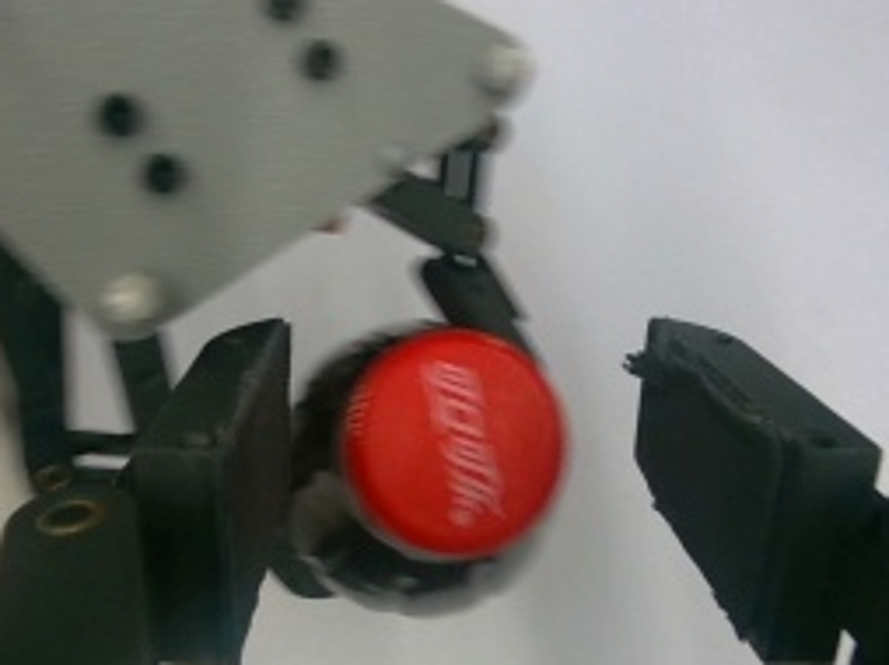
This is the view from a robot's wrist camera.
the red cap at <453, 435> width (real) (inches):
1.0
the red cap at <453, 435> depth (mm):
91
